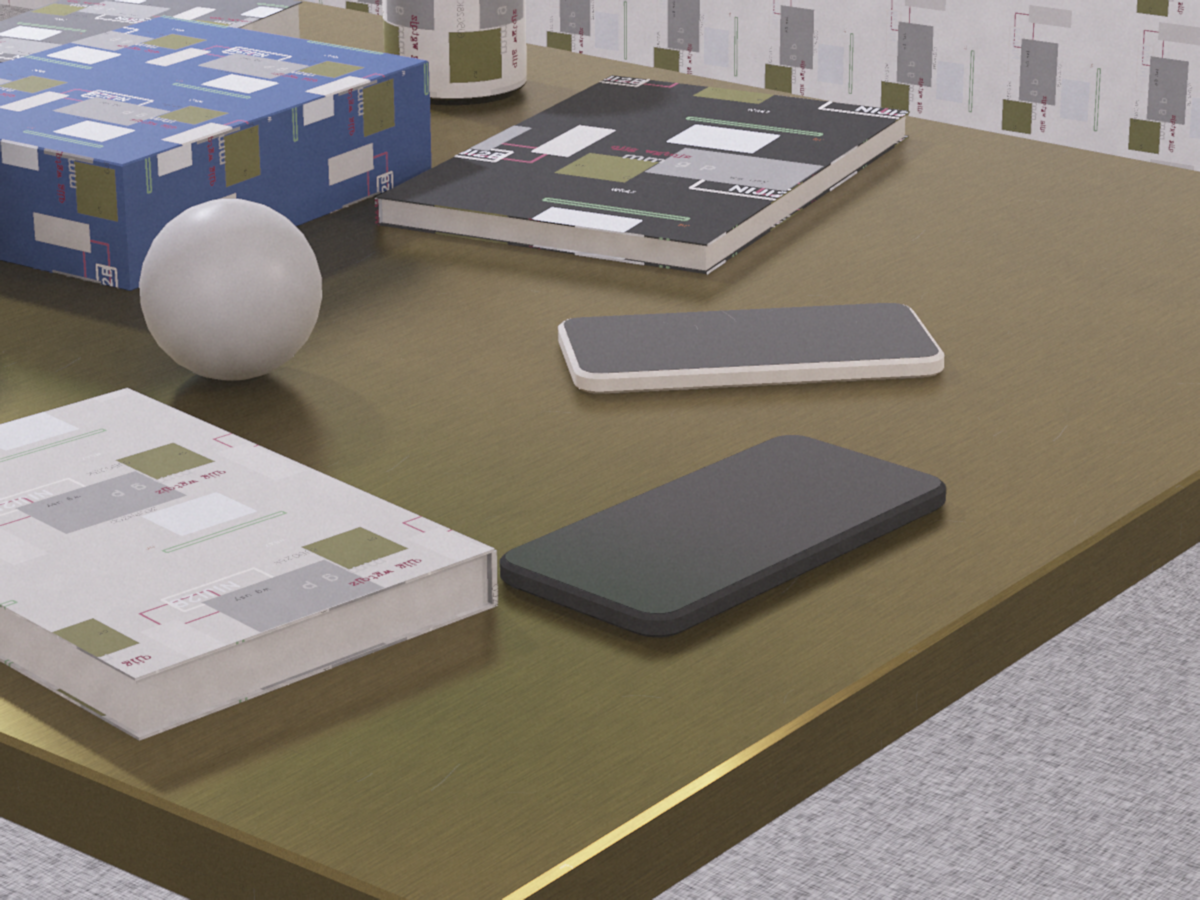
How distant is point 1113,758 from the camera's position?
8.887 ft

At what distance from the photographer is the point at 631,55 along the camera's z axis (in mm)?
4744

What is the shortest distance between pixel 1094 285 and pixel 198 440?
42.0cm

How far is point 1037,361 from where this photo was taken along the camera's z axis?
1.209 m

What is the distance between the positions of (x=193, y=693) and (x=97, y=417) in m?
0.207

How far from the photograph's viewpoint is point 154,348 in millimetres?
1227

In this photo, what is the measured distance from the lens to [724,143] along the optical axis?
1454mm

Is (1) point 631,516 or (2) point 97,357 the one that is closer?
(1) point 631,516

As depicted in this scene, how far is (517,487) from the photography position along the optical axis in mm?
1088

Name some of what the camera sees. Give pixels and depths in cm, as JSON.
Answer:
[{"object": "ball", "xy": [230, 289], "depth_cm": 115.0}, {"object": "box", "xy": [193, 137], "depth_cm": 131.1}]

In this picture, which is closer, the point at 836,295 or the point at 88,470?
the point at 88,470

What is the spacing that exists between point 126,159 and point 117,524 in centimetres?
31.4

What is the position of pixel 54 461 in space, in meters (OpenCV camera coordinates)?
(-0.188, 0.004, 1.057)

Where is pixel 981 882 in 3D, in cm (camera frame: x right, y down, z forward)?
(31.2, 35.4, 250.4)

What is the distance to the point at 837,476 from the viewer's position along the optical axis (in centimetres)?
107.5

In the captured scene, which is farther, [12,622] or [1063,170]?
[1063,170]

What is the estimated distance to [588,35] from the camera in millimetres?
4775

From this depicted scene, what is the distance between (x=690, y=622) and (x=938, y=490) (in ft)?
0.437
